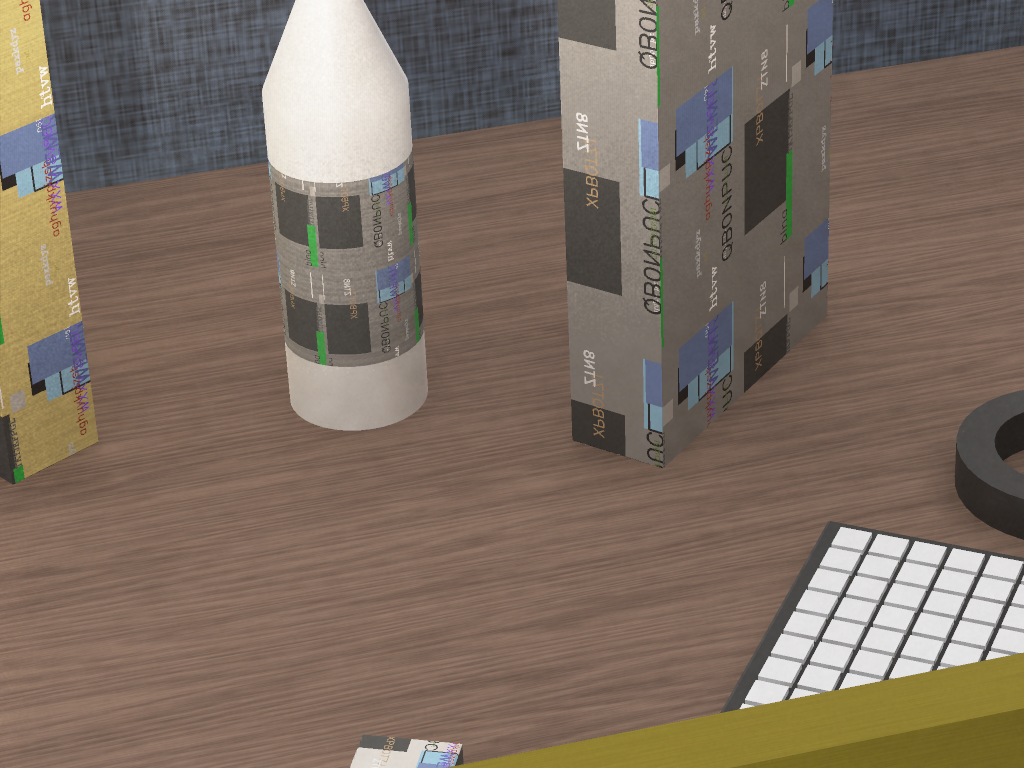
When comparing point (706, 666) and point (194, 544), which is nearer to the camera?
point (706, 666)

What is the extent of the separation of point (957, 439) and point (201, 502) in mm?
393

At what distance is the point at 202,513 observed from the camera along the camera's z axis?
151.4cm

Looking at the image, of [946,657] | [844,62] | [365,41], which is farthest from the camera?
[844,62]

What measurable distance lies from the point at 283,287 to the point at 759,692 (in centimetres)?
37.5

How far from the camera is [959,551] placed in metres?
1.43

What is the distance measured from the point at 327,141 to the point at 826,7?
281 millimetres

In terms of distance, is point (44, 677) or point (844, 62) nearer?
point (44, 677)

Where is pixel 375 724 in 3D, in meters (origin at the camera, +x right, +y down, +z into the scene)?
(-0.063, 0.158, 1.356)

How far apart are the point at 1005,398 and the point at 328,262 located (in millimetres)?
362

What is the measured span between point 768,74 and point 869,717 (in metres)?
0.87

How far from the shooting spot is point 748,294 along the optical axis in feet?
5.14

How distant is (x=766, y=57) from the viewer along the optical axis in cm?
151.1

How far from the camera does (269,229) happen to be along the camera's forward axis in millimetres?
1780

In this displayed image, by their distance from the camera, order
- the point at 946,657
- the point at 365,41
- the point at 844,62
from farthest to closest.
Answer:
the point at 844,62
the point at 365,41
the point at 946,657

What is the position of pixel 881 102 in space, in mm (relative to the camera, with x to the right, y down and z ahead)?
(240, -183, 1897)

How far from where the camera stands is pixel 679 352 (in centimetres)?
151.3

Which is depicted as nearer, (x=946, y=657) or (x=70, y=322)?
(x=946, y=657)

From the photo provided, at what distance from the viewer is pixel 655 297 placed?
1481mm

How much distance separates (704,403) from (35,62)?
0.39 meters

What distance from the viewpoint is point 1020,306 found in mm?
1664

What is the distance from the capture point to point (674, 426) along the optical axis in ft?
5.02

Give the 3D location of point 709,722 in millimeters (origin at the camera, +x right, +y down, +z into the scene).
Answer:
(46, 79, 682)
